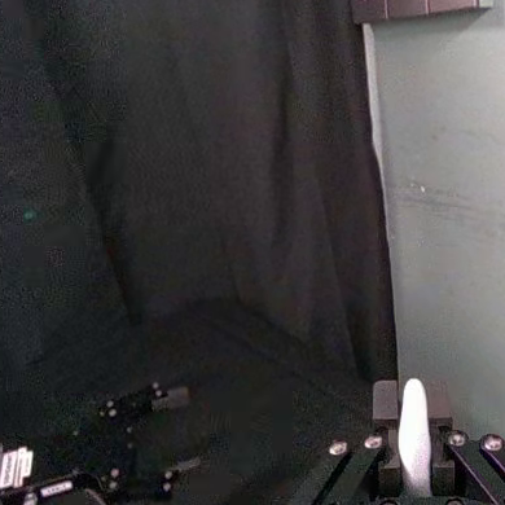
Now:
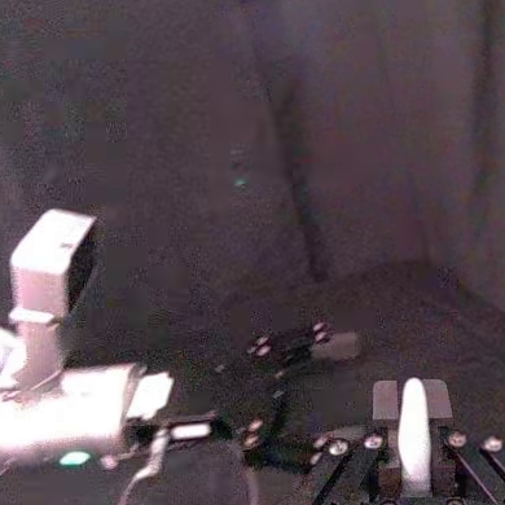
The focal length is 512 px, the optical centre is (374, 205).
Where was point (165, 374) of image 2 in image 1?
[24, 449]
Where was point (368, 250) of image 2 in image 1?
[181, 291]
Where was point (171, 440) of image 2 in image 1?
[39, 500]
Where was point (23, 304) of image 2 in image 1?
out of view
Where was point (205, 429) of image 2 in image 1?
[69, 484]
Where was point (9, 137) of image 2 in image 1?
out of view
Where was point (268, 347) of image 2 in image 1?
[116, 409]
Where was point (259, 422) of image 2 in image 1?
[117, 470]
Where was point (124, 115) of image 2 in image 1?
out of view
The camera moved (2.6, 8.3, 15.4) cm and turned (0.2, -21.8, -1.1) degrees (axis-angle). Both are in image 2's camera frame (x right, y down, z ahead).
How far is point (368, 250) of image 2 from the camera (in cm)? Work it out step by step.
Match in image 1: (181, 291)
Lens distortion: small
Without the rotation = (181, 291) rotated by (-0.2, 21.8, 1.1) degrees = (383, 286)
Parallax in y = 286 − 250 = 36 px
Pixels from centre = 286 − 205 = 81 px
Depth = (focal length × move down − pixels from centre × move ahead) ÷ parallax = (512 × 8.3 − 81 × 15.4) ÷ 36 = (4249.6 − 1247.4) ÷ 36 = 3002.2 ÷ 36 = 83.4 cm
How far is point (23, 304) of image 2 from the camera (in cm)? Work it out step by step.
Match in image 1: out of view, so can't triangulate
Estimated depth ≈ 25.7 cm
